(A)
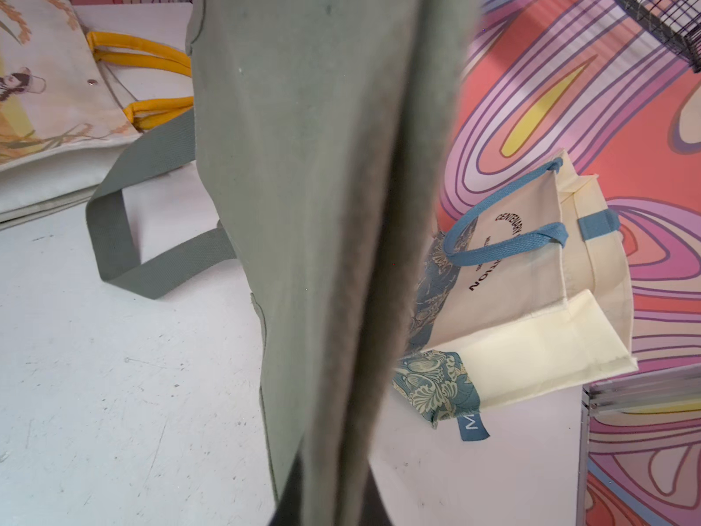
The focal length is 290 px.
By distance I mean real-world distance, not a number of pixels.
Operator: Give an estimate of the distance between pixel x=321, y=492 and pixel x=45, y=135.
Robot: 47.3 cm
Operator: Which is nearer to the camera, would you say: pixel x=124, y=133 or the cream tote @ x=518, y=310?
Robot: the cream tote @ x=518, y=310
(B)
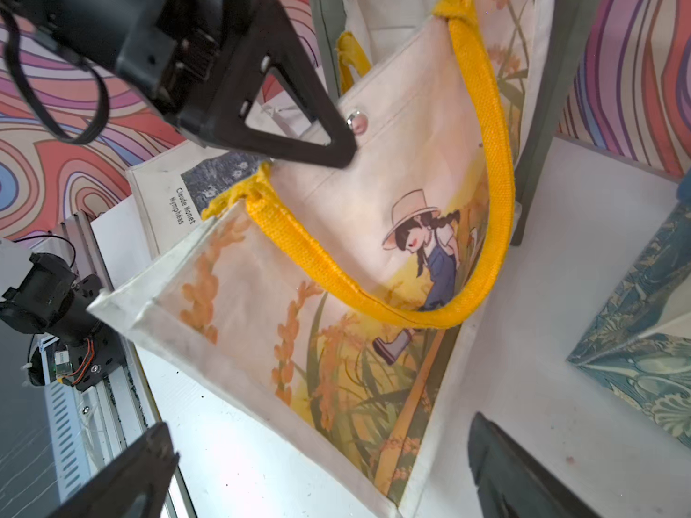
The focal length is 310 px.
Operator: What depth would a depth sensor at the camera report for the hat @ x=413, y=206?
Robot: 22.3 cm
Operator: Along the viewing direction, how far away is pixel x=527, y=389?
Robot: 34.8 cm
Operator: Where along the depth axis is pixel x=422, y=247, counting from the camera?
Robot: 23.2 cm
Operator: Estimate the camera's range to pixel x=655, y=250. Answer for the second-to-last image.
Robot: 47.4 cm
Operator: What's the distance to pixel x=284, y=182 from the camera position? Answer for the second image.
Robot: 17.9 cm
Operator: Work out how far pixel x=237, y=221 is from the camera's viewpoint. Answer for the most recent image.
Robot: 16.4 cm
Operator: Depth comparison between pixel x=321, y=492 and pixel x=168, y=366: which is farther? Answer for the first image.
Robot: pixel x=168, y=366
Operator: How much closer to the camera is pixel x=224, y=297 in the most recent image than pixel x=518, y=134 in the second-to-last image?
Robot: 33.3 cm
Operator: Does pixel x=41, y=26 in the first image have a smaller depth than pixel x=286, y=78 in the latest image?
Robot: no
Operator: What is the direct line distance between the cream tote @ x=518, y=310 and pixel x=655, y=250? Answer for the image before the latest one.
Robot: 37.9 cm
